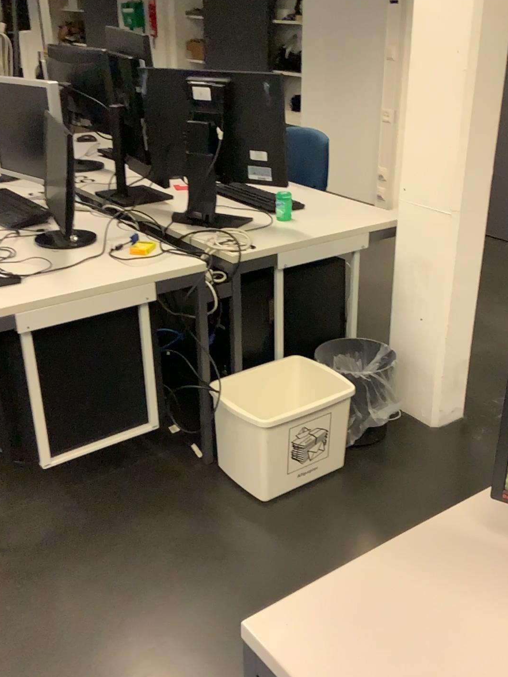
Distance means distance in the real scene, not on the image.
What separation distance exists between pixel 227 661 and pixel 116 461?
38.1 inches

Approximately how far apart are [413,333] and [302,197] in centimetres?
72

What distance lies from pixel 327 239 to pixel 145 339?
0.73 m

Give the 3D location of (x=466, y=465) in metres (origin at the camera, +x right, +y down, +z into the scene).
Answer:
(0.74, 0.44, 2.61)

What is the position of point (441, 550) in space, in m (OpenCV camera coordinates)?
(0.28, 0.31, 1.12)

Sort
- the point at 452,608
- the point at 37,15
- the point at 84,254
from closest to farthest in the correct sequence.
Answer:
the point at 452,608, the point at 84,254, the point at 37,15

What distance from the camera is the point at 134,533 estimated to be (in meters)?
2.30

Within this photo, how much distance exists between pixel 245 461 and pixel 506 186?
3.13 m

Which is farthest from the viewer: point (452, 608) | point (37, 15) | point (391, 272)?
point (37, 15)

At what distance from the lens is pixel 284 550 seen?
222 cm

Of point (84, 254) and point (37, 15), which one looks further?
point (37, 15)

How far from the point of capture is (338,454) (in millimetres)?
2542

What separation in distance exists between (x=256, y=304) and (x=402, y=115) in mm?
818

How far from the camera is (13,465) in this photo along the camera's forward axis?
248 cm

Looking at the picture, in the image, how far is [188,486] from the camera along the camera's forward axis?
2529 mm

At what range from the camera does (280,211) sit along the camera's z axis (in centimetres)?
284

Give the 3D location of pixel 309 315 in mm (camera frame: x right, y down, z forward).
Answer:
(205, -86, 2787)

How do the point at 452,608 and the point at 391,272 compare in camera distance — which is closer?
the point at 452,608

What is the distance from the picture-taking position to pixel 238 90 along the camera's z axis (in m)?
2.57

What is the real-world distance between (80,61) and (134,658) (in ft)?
8.25

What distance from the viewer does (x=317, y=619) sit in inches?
39.2

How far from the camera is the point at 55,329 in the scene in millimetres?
2189
